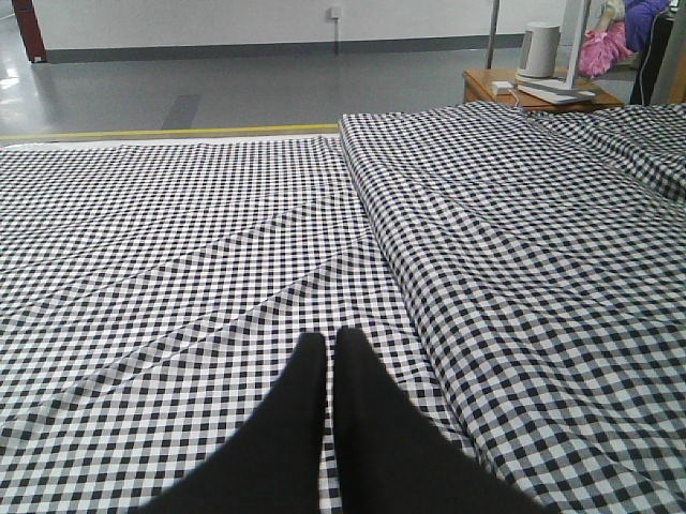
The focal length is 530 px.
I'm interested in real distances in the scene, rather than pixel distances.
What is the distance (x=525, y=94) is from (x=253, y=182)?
1.036m

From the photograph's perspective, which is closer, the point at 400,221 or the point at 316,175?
the point at 400,221

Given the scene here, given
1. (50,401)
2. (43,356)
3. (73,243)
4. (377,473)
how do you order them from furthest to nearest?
(73,243)
(43,356)
(50,401)
(377,473)

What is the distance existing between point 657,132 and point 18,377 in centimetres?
146.6

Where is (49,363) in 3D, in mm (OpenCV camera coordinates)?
(-390, 177, 740)

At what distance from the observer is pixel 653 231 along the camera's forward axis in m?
0.814

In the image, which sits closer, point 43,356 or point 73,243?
point 43,356

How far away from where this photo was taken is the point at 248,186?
1.235m

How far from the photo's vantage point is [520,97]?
1.751 meters

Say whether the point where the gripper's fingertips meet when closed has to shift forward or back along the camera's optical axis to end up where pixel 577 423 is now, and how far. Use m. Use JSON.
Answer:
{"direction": "forward", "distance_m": 0.412}

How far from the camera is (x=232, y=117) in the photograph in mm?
3322

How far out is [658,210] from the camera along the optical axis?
35.36 inches

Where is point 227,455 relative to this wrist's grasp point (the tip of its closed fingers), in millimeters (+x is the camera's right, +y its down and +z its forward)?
(-14, -1, -50)

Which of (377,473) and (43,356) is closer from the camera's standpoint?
(377,473)

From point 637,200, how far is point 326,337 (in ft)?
3.198

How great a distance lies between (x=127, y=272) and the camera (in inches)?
36.84

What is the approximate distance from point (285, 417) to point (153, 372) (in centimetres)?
69.8

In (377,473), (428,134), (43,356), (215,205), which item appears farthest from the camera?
(428,134)

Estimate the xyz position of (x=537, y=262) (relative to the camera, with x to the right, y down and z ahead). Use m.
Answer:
(0.302, 0.039, 0.779)

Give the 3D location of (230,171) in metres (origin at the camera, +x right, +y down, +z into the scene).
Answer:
(-0.249, -0.160, 1.314)

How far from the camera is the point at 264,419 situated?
80 mm

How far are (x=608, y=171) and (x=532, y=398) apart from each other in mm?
634

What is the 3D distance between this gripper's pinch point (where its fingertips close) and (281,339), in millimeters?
672

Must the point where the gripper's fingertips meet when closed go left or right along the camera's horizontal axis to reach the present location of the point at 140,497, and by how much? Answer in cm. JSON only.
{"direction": "left", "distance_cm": 20.3}

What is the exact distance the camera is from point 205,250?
0.989 m

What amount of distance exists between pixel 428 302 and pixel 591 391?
234mm

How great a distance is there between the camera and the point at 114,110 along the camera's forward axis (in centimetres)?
349.6
